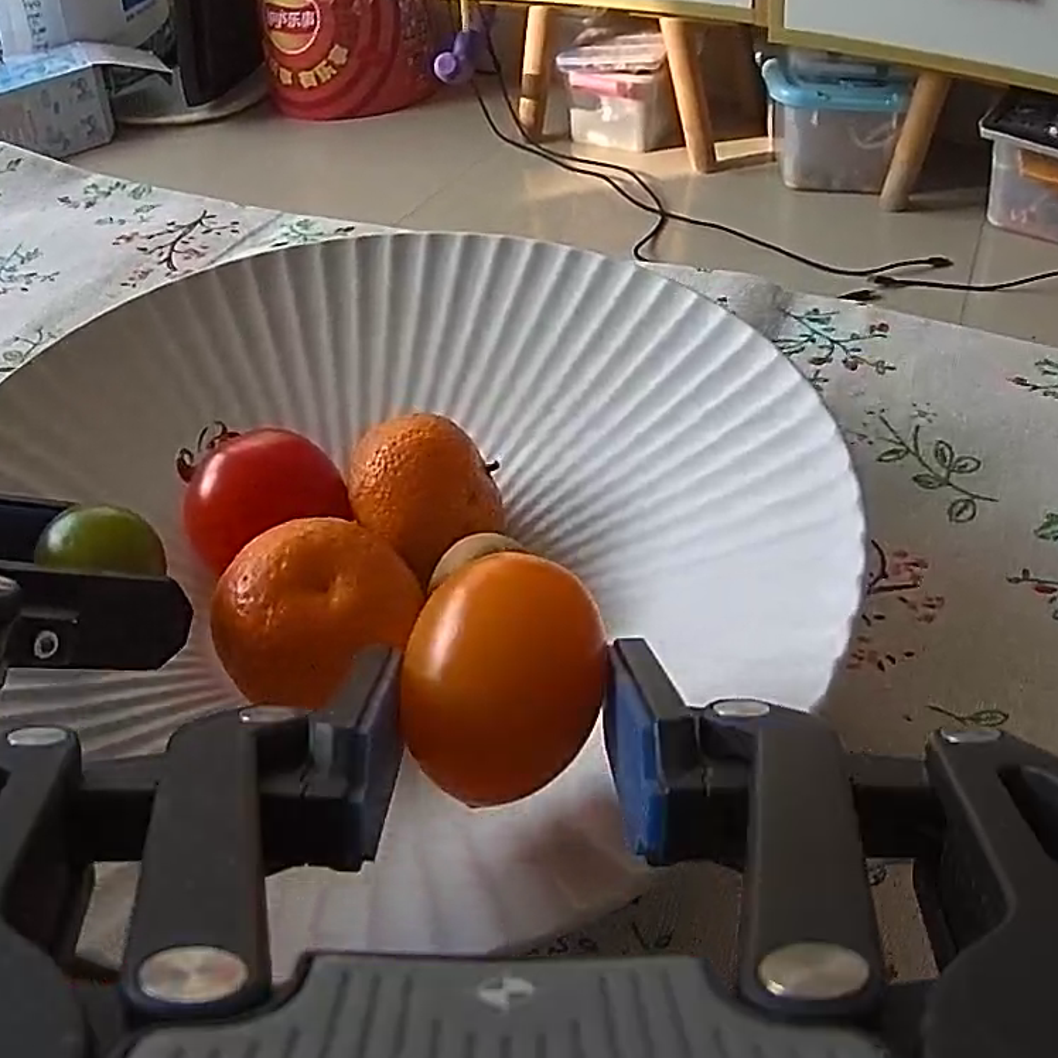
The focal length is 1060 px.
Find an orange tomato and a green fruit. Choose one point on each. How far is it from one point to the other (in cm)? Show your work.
Orange tomato: at (505, 671), depth ≈ 13.2 cm
Green fruit: at (81, 536), depth ≈ 19.2 cm
Offset across the image ≈ 8.2 cm
Depth offset = 19.2 - 13.2 = 6.0 cm
Distance = √(offset across the image² + depth offset²) = √(8.2² + 6.0²) = 10.2 cm
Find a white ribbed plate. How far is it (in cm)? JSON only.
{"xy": [669, 460], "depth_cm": 23.6}
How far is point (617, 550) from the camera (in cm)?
22.7
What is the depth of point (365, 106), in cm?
137.7
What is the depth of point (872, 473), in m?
0.265
